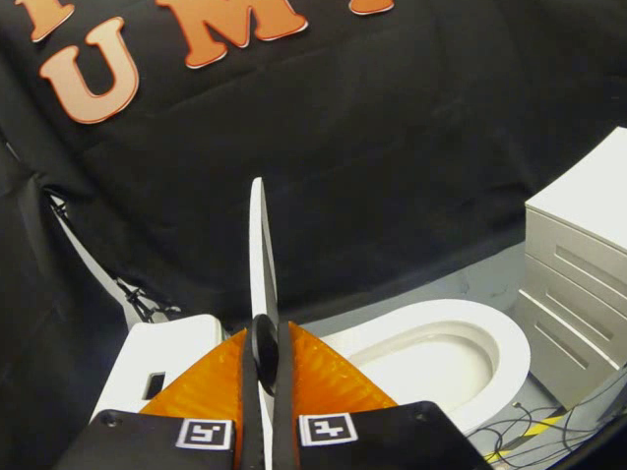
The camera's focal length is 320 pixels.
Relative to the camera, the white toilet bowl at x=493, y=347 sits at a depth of 55.9 cm.
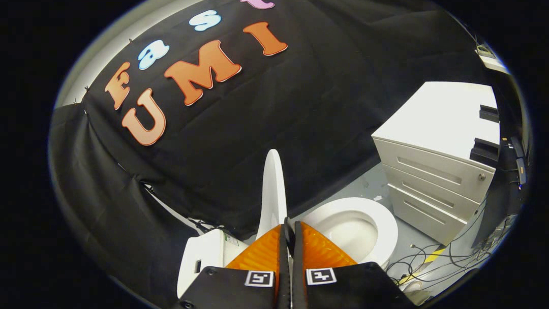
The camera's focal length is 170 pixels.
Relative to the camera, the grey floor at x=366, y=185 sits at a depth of 137.4 cm.
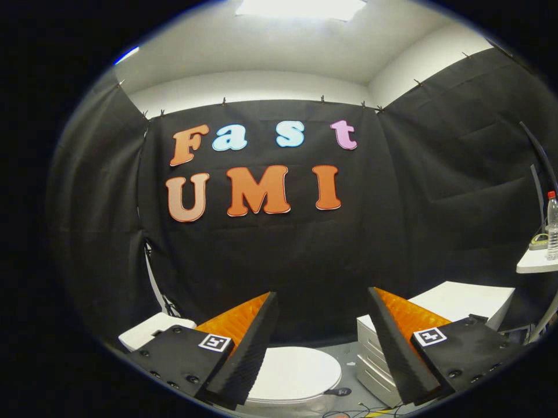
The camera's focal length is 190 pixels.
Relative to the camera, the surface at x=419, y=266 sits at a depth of 110.8 cm.
